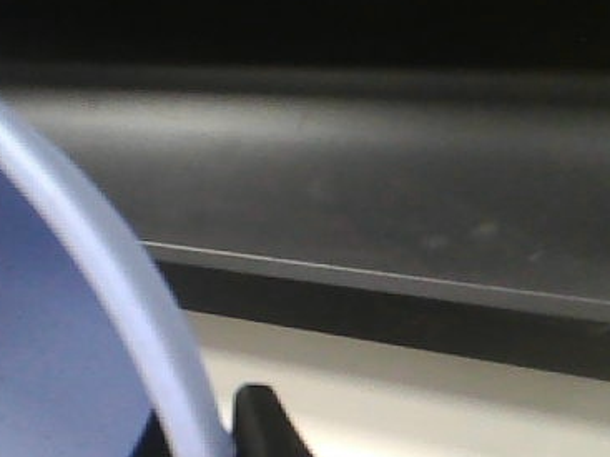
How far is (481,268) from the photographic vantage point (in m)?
0.29

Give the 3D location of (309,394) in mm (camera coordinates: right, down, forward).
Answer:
(2, 76, 375)

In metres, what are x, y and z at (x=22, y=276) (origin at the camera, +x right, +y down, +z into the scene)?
(-0.051, 0.009, 0.142)

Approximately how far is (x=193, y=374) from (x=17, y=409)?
0.226 ft

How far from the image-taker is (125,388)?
14.0cm

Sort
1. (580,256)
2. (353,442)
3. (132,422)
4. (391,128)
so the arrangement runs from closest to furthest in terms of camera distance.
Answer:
(132,422)
(580,256)
(391,128)
(353,442)

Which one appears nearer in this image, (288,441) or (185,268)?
(288,441)

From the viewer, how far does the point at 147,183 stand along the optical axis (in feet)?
1.13

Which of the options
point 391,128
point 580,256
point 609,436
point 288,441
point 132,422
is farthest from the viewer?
point 609,436

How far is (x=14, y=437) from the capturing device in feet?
0.49

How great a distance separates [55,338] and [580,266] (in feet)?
0.65

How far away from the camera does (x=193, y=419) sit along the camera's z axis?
85 mm

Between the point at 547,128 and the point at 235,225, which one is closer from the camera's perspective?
the point at 547,128

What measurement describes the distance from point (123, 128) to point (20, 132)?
0.27m

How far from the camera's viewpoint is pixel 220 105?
0.34 metres

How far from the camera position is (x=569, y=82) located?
0.29 meters

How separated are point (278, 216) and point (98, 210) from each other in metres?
0.22

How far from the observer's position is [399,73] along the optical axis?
12.10 inches

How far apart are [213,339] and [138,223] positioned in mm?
78

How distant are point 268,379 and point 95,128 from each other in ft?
0.46

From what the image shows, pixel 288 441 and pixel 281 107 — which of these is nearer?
pixel 288 441

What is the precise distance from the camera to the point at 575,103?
287mm

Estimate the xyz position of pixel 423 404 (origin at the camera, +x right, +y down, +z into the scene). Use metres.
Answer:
(0.050, 0.076, 0.359)
